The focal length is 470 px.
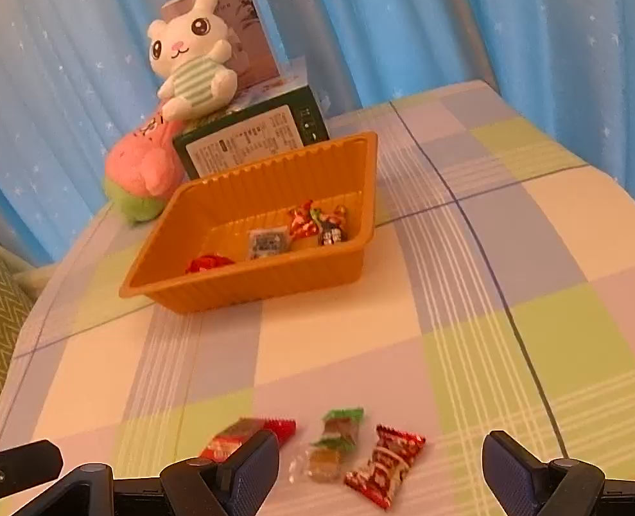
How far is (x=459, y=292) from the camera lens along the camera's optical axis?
39.7cm

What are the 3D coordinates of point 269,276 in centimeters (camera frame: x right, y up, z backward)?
(-4.5, -1.7, -44.6)

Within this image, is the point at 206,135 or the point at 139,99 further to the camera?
the point at 139,99

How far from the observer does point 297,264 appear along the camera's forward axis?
0.428 meters

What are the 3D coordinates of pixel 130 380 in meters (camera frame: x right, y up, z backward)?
(-0.197, -0.120, -0.464)

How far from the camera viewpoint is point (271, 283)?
0.459 m

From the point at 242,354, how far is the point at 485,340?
21.6 centimetres

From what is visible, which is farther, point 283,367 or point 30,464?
point 283,367

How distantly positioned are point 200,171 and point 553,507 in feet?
2.135

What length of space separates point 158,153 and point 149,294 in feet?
1.044

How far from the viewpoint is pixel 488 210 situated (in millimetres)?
473

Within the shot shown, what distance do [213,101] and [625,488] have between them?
653 mm

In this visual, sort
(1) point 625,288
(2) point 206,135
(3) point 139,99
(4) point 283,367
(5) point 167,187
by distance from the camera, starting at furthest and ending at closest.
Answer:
(3) point 139,99, (5) point 167,187, (2) point 206,135, (4) point 283,367, (1) point 625,288

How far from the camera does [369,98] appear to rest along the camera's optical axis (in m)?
0.929

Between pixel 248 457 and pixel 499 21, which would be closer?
pixel 248 457

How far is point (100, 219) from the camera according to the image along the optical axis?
88.3cm

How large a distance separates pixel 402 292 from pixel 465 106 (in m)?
0.429

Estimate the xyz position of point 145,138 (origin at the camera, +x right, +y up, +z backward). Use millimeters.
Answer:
(-285, 201, -745)

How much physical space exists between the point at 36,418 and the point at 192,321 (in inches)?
9.12

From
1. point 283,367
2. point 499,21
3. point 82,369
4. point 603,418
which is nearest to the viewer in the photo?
point 603,418

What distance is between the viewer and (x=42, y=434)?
448 millimetres

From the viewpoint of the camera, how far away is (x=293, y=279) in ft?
1.471

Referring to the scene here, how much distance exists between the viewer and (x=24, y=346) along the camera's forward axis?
2.025 ft
